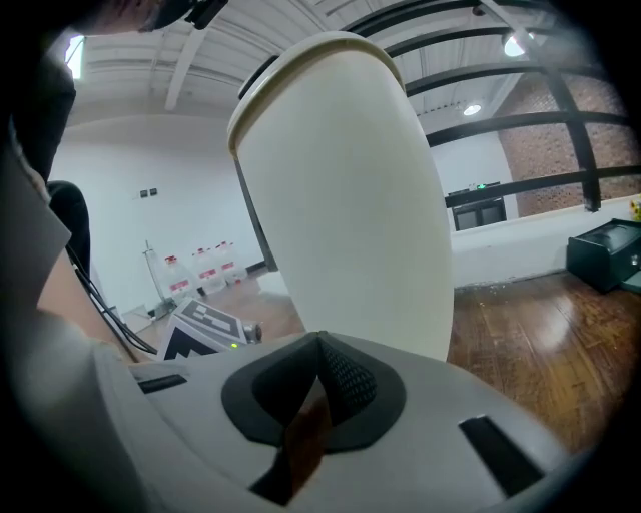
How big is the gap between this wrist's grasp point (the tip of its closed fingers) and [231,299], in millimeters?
1218

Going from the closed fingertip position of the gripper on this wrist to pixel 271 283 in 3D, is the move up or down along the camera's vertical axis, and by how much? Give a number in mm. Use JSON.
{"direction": "down", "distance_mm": 120}

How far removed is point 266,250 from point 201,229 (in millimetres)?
1578

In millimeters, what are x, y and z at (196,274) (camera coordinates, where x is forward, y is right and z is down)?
(1601, -1564, 240)

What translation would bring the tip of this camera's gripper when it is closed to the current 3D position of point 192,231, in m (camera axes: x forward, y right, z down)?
(1.600, -1.742, -0.371)

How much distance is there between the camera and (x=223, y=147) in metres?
2.075

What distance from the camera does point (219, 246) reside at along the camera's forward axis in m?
1.883

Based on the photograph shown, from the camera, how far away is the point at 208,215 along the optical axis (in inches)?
74.46

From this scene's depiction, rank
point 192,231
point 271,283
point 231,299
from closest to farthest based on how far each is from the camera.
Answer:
point 271,283
point 231,299
point 192,231

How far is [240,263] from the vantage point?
2107mm

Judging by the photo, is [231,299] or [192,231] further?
[192,231]

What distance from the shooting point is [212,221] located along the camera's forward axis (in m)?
1.928

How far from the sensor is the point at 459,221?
4.518m

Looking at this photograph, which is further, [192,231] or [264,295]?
[192,231]

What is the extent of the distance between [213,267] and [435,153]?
23.257ft

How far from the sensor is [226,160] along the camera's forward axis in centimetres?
212.4

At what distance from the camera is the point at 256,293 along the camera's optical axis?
103.3 cm

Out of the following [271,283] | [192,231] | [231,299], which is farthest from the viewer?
[192,231]

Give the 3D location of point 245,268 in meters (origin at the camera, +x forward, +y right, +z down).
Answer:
(2.246, -1.174, 0.205)

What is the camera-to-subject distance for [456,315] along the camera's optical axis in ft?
0.844

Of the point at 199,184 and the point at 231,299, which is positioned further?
the point at 199,184

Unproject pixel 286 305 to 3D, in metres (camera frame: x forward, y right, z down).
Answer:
(0.669, -0.153, 0.230)

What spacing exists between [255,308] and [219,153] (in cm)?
275.8

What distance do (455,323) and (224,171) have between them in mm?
3057

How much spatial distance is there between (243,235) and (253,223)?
5.089 ft

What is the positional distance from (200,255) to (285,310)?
69.58 inches
